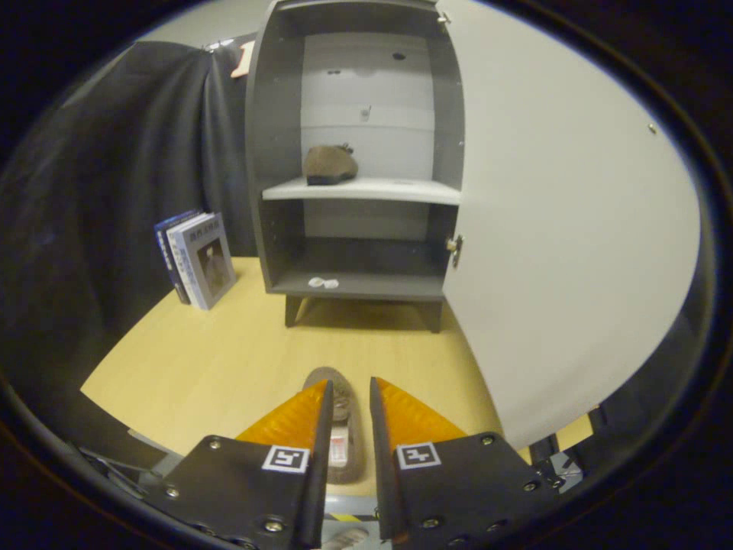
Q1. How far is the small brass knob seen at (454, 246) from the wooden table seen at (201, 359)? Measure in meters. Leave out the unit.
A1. 0.566

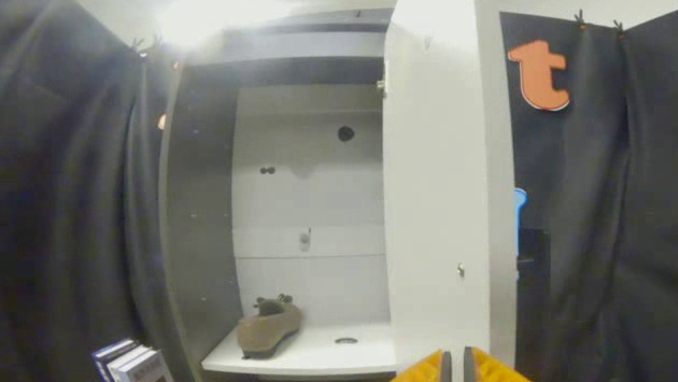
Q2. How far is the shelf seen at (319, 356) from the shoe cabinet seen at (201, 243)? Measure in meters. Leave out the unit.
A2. 0.320

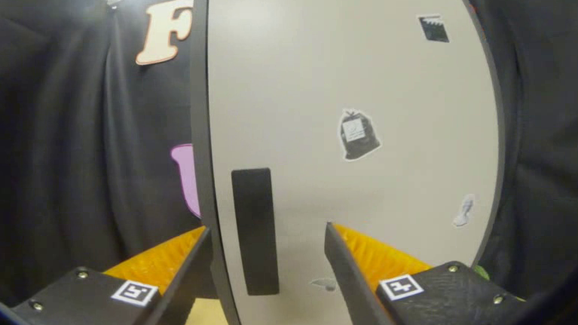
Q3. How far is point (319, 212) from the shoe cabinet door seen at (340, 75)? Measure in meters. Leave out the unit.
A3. 0.151

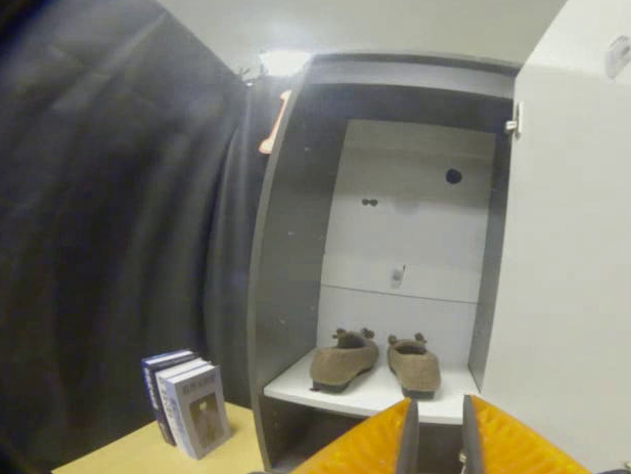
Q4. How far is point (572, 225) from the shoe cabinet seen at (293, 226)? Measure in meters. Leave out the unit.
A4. 0.458

